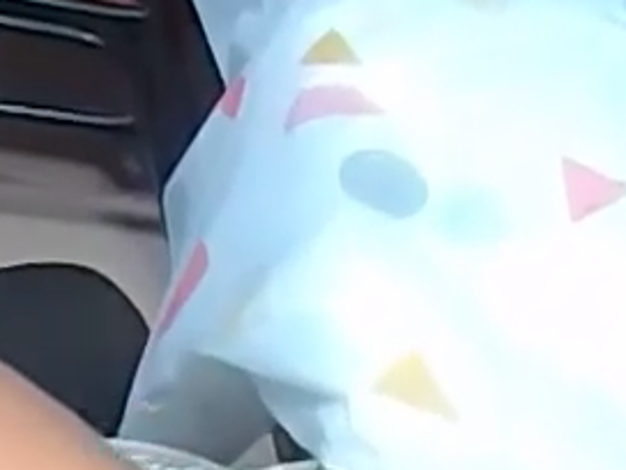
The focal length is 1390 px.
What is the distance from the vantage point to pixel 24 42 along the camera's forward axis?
38.87 inches

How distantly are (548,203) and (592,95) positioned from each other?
1.89 inches

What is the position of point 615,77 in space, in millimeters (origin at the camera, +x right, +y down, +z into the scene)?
(108, -56, 494)

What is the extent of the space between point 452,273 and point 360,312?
0.033 m

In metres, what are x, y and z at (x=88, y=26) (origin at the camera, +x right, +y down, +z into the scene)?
(-0.154, -0.143, 0.967)

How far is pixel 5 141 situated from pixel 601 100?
861 millimetres

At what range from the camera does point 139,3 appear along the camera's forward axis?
3.080 feet

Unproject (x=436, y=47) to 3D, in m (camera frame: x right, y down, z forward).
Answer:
(0.046, -0.070, 0.518)

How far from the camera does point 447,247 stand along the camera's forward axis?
46.4 cm

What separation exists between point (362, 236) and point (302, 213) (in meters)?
0.027

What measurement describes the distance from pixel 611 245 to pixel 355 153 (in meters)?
0.096

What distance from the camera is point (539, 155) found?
477 millimetres

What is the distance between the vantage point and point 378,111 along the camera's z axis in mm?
506

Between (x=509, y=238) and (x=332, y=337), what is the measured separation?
69 mm

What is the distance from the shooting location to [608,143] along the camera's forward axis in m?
0.481

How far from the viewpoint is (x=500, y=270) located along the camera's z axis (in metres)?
0.460

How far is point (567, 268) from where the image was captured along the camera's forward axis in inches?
18.21

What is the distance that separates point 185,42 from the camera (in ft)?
3.123
